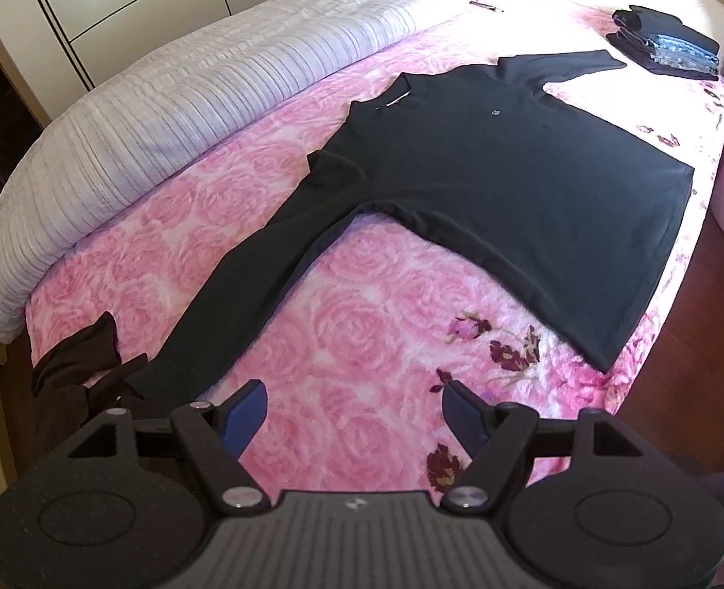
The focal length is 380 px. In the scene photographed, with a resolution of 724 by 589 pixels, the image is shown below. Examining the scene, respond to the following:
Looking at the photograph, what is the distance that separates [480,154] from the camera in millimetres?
596

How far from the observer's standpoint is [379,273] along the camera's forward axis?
511 mm

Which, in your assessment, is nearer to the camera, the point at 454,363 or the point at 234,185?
the point at 454,363

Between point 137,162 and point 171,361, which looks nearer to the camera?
point 171,361

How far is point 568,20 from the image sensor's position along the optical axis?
2.967ft

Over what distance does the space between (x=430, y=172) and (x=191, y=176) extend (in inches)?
18.29

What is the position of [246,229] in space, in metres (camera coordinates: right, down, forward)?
(-0.187, -0.107, 0.598)

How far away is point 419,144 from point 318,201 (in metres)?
0.209

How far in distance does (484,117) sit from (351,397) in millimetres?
567

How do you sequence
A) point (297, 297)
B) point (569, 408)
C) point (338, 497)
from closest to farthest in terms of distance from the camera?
point (338, 497), point (569, 408), point (297, 297)

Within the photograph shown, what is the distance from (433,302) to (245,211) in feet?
1.173

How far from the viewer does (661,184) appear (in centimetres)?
50.8

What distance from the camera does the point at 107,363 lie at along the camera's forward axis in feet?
1.565

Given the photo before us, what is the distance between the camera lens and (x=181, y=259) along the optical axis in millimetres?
592

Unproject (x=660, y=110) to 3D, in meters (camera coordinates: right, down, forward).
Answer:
(0.717, -0.447, 0.626)

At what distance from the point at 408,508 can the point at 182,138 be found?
795 mm

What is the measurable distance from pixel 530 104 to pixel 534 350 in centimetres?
53.6

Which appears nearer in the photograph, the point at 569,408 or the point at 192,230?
the point at 569,408

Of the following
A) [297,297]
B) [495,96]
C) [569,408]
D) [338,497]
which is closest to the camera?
[338,497]

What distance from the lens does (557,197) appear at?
1.721 feet

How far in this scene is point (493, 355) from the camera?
0.417m

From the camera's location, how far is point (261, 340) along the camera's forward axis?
48.7cm

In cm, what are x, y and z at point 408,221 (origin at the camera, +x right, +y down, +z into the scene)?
(6.6, -10.5, 53.8)
